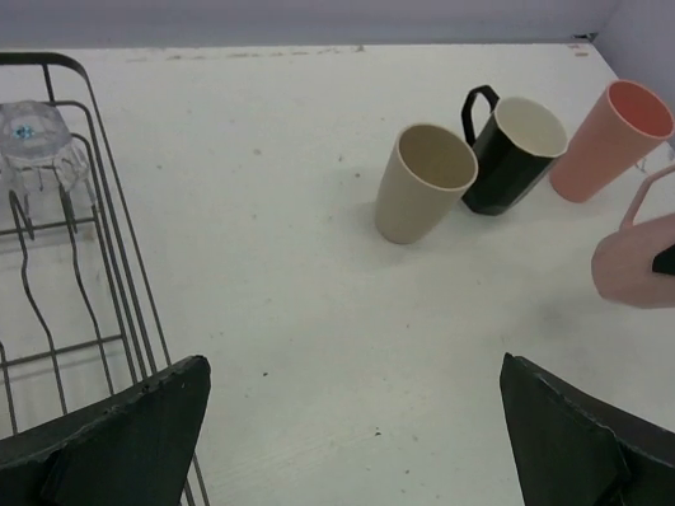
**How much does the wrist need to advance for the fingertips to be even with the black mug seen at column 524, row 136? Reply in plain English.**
To be level with the black mug seen at column 524, row 136, the gripper must still advance 394 millimeters.

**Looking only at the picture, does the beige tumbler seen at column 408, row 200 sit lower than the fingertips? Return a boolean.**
False.

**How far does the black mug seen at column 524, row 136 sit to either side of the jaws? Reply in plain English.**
The off-center distance of the black mug seen at column 524, row 136 from the gripper centerline is 163 millimeters to the right.

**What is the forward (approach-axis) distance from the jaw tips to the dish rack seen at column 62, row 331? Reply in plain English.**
Moving straight along its axis, the tool tip reaches the level of the dish rack seen at column 62, row 331 after 158 millimeters.

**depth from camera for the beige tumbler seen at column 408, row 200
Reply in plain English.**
The beige tumbler seen at column 408, row 200 appears at a camera distance of 439 millimeters.

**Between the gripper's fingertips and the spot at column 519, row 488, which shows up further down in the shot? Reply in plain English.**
The spot at column 519, row 488 is further down in the shot.

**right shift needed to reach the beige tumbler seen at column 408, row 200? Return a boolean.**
true

